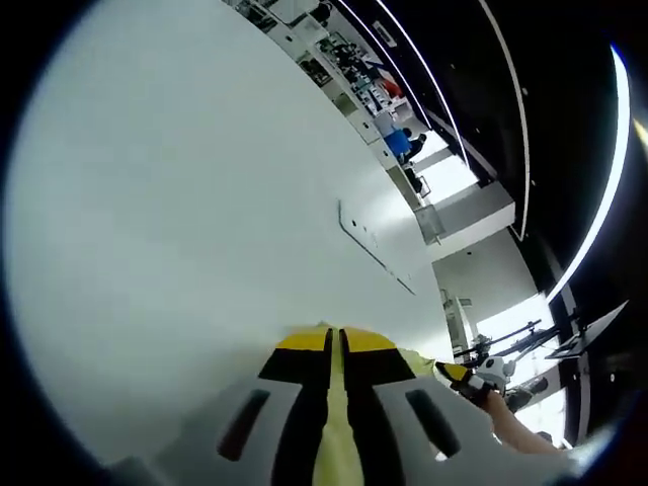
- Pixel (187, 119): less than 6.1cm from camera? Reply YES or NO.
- NO
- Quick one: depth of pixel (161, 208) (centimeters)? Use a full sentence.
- Relative to the camera, pixel (161, 208) sits at a depth of 9.2cm.
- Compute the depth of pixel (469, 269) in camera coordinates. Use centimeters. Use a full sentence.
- Seen from the camera, pixel (469, 269) lies at a depth of 427.6cm.
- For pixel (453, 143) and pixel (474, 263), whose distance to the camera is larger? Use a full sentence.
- Comparing pixel (453, 143) with pixel (474, 263), the object at greater depth is pixel (453, 143).
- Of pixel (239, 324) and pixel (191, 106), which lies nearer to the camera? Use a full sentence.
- Measured from the camera, the closer of pixel (239, 324) and pixel (191, 106) is pixel (239, 324).
